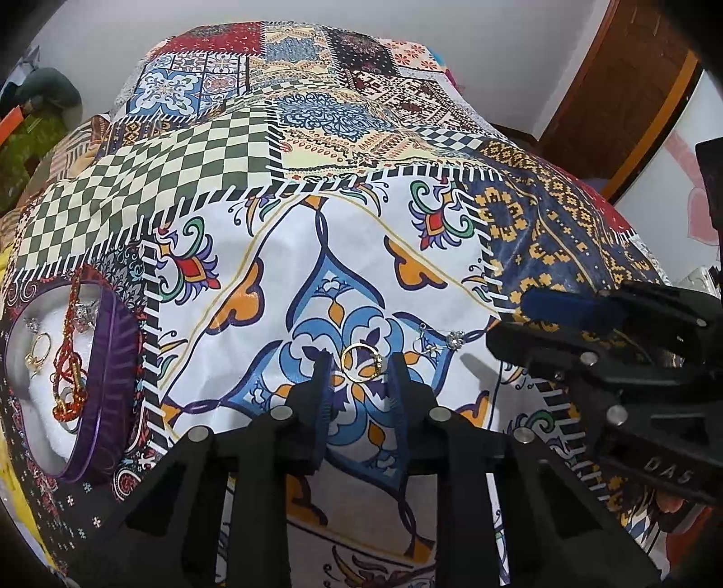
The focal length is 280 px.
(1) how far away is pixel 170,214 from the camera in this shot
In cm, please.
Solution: Roughly 12.2 cm.
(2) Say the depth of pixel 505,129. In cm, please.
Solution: It's 160.9 cm away.
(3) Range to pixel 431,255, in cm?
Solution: 15.2 cm from the camera.
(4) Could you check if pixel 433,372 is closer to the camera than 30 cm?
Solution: Yep
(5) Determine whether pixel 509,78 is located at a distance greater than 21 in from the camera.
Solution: Yep
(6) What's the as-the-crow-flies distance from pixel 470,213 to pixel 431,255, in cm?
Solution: It's about 4.5 cm.
